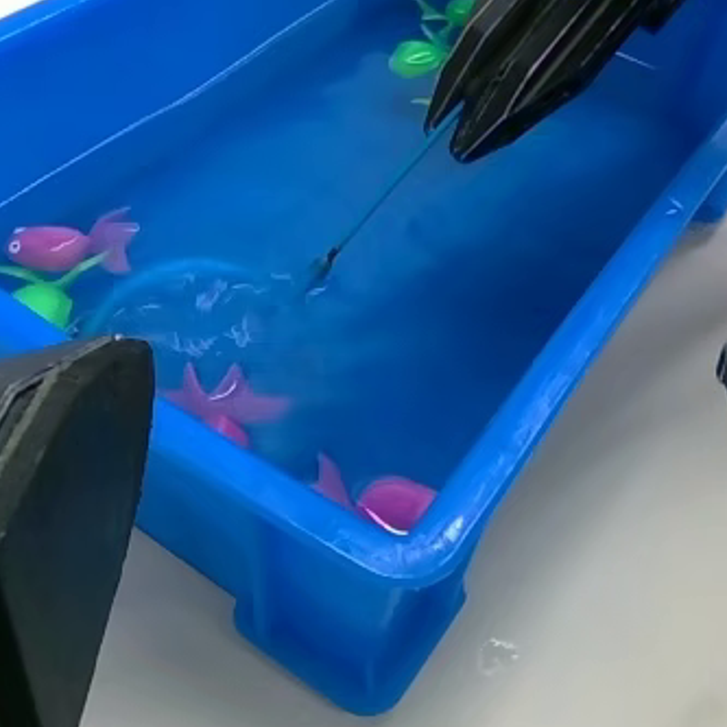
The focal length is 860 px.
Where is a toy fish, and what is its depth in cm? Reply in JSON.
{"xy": [46, 247], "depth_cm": 25.6}
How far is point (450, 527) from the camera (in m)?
0.152
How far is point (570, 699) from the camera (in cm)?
21.3
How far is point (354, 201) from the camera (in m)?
0.296
